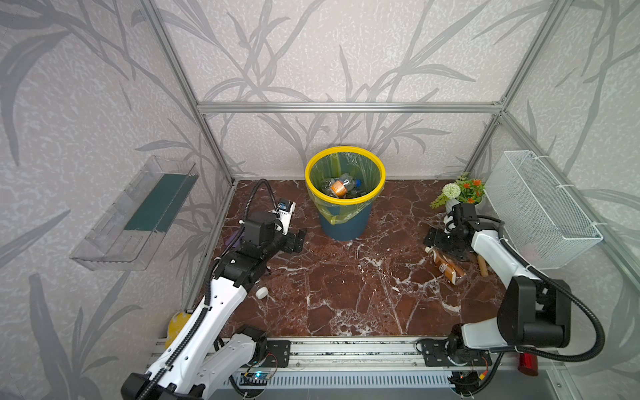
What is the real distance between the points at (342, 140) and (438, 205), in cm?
50.4
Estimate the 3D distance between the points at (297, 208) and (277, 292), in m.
0.384
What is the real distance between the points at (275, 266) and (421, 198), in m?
0.723
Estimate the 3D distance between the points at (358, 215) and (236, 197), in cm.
66.2
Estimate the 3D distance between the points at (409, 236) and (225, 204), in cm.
87.8
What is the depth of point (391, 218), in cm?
109.6
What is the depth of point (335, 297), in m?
0.869
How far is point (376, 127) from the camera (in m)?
1.073
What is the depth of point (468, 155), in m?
1.188
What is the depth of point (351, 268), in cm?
93.7
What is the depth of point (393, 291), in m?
0.877
